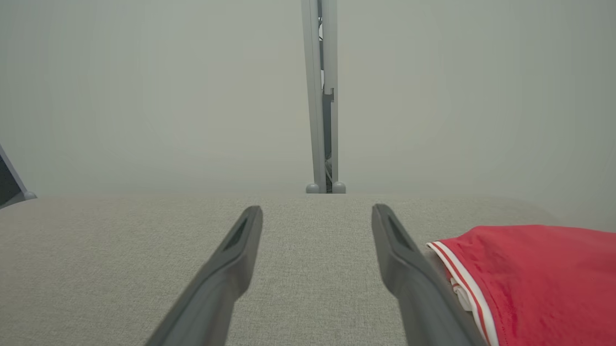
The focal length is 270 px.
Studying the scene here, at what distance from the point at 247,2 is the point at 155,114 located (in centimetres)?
37.4

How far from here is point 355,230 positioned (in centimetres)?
36.9

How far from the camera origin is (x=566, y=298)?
193 mm

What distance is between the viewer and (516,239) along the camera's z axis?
0.253m

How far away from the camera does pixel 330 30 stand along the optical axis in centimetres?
63.5

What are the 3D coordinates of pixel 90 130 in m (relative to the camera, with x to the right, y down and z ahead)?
(-0.617, -0.121, 0.775)

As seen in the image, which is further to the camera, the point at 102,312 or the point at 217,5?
the point at 217,5

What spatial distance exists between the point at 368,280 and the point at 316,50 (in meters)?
0.552

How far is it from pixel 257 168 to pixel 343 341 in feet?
1.986

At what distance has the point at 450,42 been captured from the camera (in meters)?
0.609

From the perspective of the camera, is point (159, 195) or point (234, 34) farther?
point (234, 34)

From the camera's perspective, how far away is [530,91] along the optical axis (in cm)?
62.4

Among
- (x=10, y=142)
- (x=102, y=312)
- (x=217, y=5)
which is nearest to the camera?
(x=102, y=312)

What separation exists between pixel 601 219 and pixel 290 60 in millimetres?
983

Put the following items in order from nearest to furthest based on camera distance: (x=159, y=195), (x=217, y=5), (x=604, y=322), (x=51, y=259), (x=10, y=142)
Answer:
(x=604, y=322) → (x=51, y=259) → (x=159, y=195) → (x=217, y=5) → (x=10, y=142)

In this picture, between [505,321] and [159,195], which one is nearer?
[505,321]

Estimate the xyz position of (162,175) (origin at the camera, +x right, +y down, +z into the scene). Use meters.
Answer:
(-0.434, 0.008, 0.816)

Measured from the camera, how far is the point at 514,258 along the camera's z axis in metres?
0.235

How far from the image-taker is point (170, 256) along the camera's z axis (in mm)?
338

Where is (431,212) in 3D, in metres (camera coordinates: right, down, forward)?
(0.189, 0.060, 0.408)

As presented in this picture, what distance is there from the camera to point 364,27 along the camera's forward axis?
24.44 inches

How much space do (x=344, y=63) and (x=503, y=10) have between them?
0.349 metres

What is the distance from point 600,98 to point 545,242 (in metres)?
0.644
